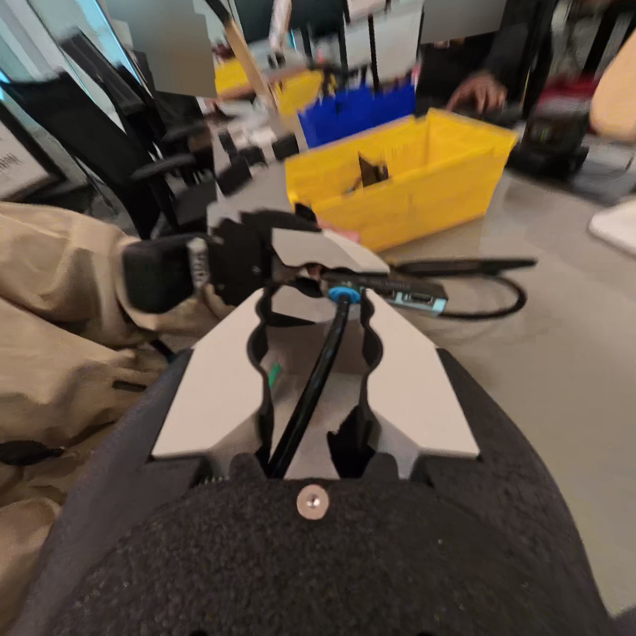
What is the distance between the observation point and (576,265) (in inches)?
12.59

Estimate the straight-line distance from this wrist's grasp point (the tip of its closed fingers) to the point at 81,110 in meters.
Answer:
1.53

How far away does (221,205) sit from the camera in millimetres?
712

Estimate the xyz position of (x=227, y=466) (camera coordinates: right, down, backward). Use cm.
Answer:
(-2.2, 3.7, -6.6)

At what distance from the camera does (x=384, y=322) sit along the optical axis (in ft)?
0.34

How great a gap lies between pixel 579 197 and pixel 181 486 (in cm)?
58.6

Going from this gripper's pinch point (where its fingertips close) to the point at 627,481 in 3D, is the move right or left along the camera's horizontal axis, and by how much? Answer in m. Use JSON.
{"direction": "right", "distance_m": 0.218}

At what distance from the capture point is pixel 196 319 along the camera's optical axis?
0.34 meters

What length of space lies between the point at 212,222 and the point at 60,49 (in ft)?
16.93

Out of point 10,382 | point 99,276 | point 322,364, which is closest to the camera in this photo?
point 322,364

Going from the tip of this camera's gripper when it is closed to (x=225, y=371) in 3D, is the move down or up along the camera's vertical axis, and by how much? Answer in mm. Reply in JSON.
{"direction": "down", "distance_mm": 32}

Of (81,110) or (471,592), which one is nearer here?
(471,592)

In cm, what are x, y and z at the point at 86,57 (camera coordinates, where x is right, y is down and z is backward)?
(-107.7, -121.4, -124.2)

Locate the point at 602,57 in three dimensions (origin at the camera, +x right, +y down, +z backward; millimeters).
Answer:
(2152, -1977, -2022)

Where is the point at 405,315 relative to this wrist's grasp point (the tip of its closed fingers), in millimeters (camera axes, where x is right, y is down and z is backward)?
(108, 13, -174)

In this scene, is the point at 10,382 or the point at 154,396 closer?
the point at 154,396

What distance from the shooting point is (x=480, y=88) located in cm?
64.8

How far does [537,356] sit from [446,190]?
0.24 m

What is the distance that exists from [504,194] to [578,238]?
0.484ft

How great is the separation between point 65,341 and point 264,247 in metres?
0.26

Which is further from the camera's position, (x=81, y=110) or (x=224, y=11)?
(x=81, y=110)

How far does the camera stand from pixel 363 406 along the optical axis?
0.07m

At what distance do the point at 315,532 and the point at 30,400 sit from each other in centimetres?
34.3

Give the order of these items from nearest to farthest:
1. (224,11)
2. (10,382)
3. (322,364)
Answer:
(322,364), (10,382), (224,11)

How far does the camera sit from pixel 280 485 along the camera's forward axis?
0.05 metres

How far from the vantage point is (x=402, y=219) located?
0.39 m

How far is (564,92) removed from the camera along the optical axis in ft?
6.14
